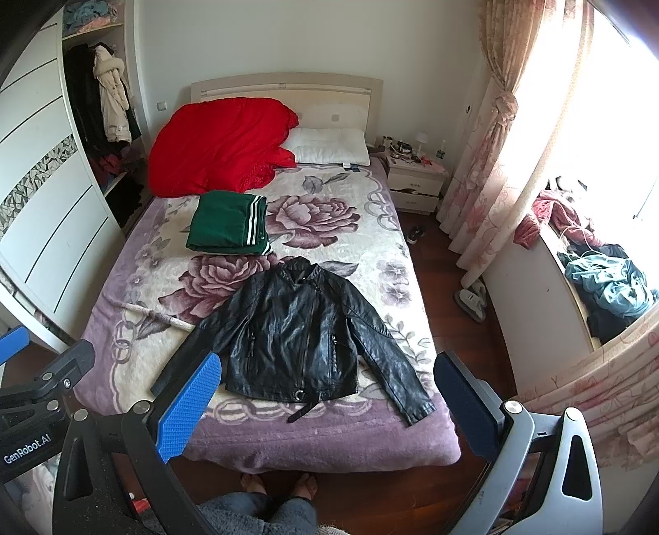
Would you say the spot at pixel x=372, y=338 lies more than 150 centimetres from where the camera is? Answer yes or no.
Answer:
no
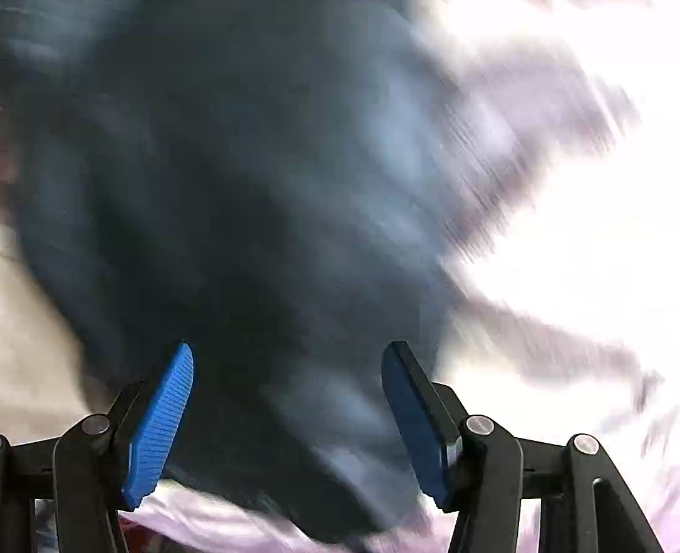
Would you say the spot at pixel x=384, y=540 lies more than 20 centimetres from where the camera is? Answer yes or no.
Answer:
yes
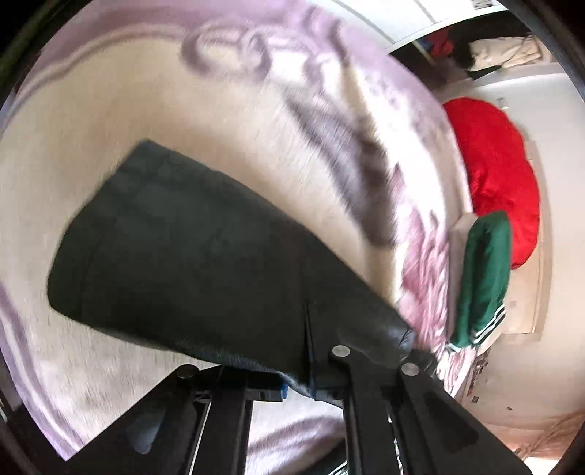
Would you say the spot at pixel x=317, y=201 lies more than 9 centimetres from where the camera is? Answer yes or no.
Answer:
yes
